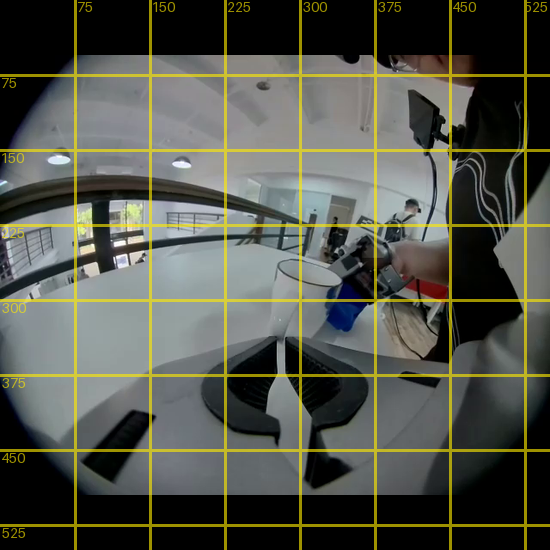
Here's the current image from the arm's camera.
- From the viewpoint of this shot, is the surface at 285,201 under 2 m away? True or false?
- false
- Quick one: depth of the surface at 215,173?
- 3.39 m
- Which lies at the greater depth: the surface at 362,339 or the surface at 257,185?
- the surface at 257,185
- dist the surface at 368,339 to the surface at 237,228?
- 3.03 m
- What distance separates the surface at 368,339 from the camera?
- 0.20 m
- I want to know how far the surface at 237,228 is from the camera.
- 2.79 m
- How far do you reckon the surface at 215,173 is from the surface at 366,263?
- 5.07 m
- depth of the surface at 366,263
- 0.20 m
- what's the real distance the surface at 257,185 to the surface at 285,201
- 1.18 m
